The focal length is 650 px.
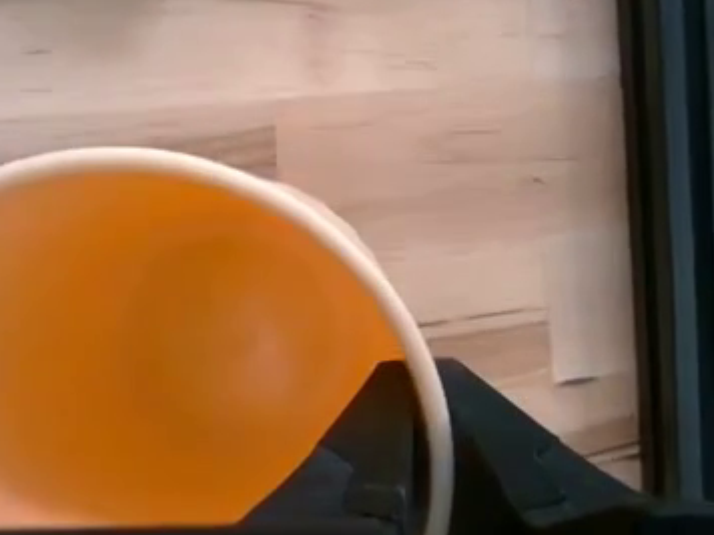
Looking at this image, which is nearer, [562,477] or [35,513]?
[562,477]

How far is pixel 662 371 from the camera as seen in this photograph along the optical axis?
188 millimetres

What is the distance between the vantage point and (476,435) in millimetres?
75

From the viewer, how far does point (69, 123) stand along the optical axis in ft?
0.567

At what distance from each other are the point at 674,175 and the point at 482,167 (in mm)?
51

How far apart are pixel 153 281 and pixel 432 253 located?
0.080 m

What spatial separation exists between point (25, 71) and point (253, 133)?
61 mm

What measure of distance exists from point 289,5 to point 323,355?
96mm

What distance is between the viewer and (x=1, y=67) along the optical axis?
170 millimetres

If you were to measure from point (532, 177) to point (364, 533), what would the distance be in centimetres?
16.8

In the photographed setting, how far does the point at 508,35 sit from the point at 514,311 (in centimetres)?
8.0

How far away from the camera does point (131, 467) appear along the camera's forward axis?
5.34 inches

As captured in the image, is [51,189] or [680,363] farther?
[680,363]

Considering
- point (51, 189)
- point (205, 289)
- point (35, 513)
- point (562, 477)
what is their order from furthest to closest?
point (205, 289)
point (35, 513)
point (51, 189)
point (562, 477)

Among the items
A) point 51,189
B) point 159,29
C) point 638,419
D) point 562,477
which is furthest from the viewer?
point 638,419

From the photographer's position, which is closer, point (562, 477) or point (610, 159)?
point (562, 477)

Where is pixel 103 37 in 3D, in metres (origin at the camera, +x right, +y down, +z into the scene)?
(-0.067, -0.061, 0.172)

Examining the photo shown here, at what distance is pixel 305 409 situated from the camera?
154mm

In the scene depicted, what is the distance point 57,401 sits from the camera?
128mm

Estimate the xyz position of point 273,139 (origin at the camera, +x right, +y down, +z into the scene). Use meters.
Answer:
(-0.023, -0.035, 0.180)

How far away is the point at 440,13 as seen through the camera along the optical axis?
0.600ft

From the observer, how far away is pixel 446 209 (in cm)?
18.7

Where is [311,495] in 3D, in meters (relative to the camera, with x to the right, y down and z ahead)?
(-0.004, 0.022, 0.062)
